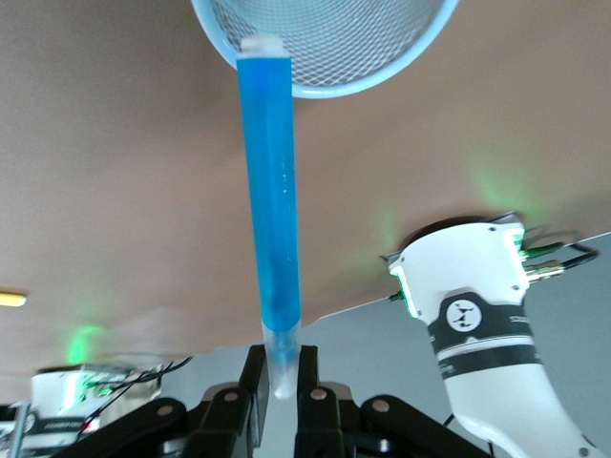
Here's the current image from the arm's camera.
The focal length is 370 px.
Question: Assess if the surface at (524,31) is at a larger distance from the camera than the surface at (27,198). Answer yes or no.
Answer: No.

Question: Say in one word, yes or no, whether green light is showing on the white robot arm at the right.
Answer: Yes

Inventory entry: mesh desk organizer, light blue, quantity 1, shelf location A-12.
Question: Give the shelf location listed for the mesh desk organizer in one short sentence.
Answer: The shelf location is A-12.

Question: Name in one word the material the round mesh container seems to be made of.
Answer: Metal

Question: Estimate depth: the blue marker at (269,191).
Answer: Roughly 10.5 centimeters.

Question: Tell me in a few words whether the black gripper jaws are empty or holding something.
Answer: Holding something

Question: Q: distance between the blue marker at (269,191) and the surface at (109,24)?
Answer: Roughly 18.4 centimeters.

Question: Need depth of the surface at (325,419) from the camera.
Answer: Roughly 10.3 centimeters.

